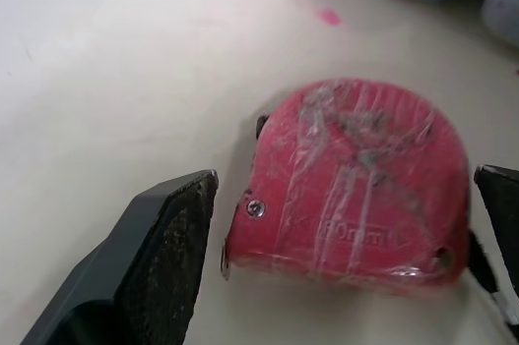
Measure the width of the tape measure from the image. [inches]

2.1

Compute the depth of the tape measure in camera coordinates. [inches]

3.6

